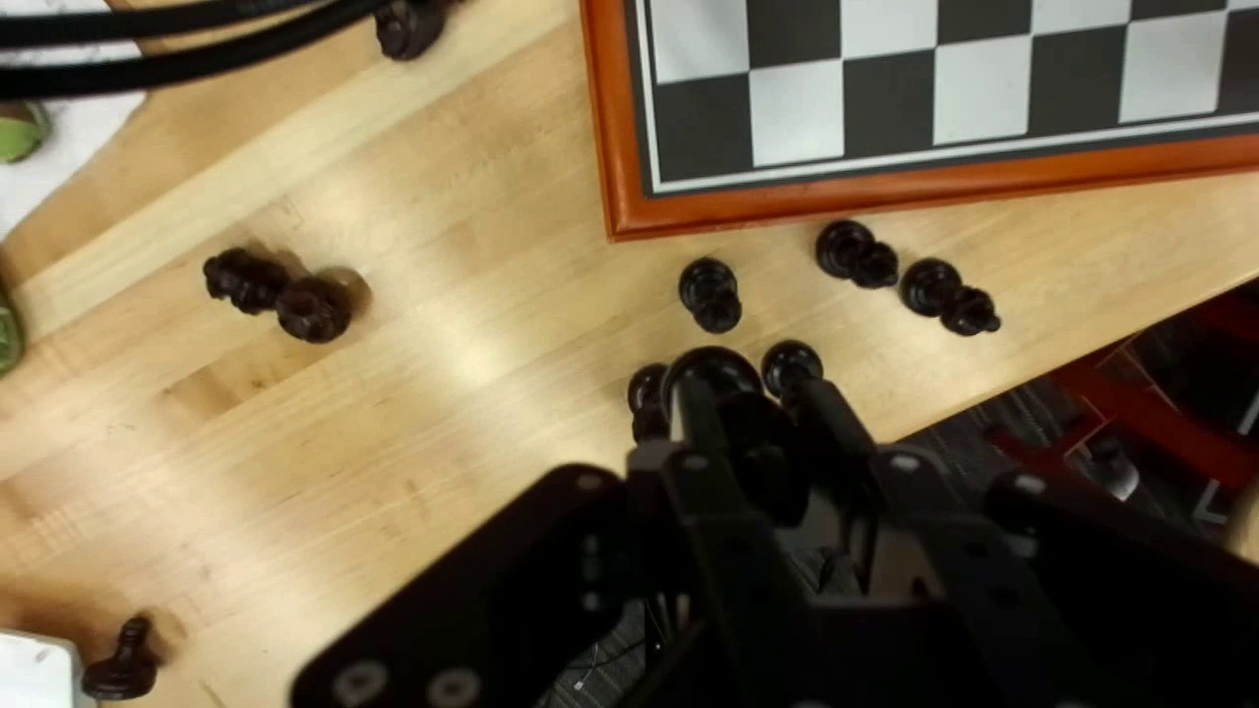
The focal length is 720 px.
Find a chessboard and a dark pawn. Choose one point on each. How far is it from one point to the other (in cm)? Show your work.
Chessboard: pixel (798, 109), depth ~ 31.6 cm
Dark pawn: pixel (247, 278), depth ~ 34.3 cm
Offset across the image ~ 26.5 cm
Depth offset = 34.3 - 31.6 = 2.7 cm
Distance = sqrt(offset across the image**2 + depth offset**2) = sqrt(26.5**2 + 2.7**2) = 26.6 cm
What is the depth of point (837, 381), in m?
0.37
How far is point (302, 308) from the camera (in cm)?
34.1
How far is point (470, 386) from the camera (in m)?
0.38
